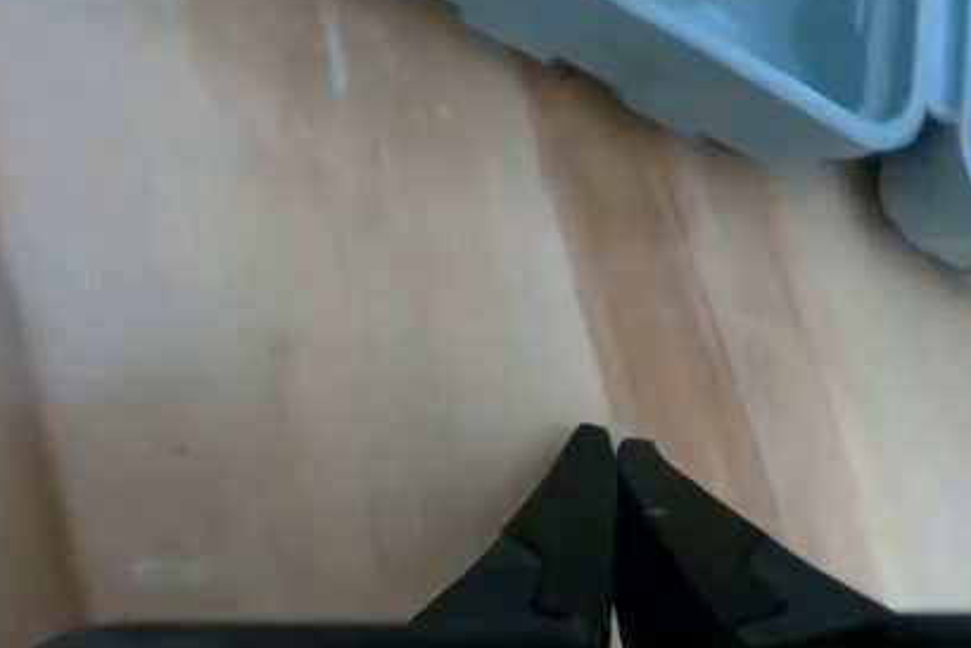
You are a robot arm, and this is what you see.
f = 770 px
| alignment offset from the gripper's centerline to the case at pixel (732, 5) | Right: 2.3 cm / up: 6.6 cm. |
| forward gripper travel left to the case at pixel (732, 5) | 5.4 cm. |
